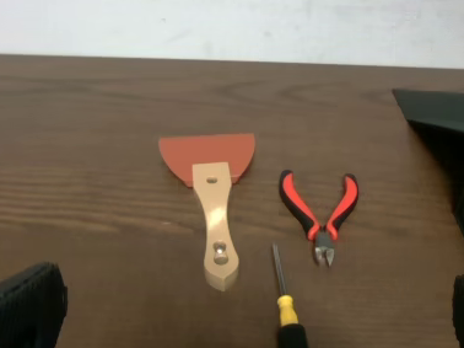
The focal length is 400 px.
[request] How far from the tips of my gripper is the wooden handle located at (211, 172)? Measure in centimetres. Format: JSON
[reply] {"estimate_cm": 27.5}
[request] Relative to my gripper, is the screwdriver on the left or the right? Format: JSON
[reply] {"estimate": "right"}
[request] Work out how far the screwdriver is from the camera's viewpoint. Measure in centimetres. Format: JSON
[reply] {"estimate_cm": 24.0}
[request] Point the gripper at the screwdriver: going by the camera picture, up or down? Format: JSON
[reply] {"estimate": "down"}
